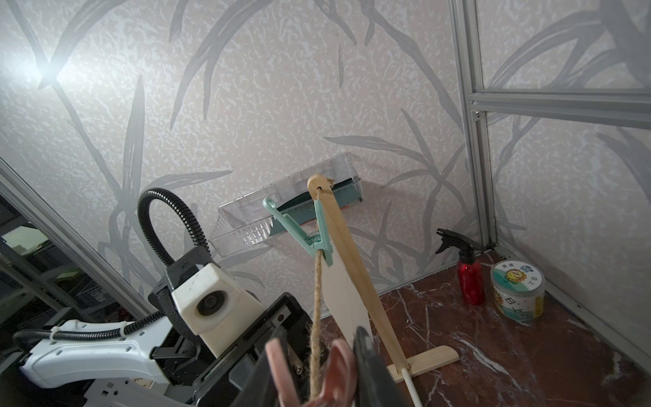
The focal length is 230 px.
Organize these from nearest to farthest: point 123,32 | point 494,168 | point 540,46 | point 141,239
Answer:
1. point 540,46
2. point 123,32
3. point 494,168
4. point 141,239

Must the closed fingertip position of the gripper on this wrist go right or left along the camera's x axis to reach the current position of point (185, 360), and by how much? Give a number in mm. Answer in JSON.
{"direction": "left", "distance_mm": 149}

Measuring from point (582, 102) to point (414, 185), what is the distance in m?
0.326

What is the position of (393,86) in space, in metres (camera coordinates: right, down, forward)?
(0.168, -0.246, 0.510)

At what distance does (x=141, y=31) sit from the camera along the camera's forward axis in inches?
17.10

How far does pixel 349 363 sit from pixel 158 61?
0.593 m

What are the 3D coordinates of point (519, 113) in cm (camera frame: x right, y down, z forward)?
(35.0, -14.8, 39.6)

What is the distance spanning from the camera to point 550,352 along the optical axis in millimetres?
419

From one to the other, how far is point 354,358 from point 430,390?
20.19 inches

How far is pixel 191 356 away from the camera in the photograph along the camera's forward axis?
0.834ft

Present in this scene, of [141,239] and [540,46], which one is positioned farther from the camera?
[141,239]

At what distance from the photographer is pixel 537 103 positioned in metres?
0.365

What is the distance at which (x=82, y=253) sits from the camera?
593 millimetres

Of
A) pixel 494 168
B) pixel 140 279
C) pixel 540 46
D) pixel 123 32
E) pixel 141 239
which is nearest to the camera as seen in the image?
pixel 540 46

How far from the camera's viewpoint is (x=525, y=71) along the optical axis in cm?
39.4

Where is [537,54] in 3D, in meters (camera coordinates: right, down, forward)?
(0.354, -0.226, 0.367)

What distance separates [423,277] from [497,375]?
0.254m

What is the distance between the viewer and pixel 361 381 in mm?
71

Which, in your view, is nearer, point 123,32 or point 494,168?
point 123,32

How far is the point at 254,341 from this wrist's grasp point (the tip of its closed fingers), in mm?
113

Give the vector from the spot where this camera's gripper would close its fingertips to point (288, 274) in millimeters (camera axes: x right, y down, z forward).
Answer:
(-92, 148, 603)

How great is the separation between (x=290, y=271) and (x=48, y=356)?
489 millimetres

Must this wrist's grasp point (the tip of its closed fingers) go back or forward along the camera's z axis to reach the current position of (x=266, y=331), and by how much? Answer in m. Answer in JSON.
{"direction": "forward", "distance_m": 0.091}

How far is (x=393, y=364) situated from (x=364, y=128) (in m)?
0.502

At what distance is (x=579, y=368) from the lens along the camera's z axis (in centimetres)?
39.0

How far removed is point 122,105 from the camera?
0.483m

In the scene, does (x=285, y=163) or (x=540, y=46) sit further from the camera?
(x=285, y=163)
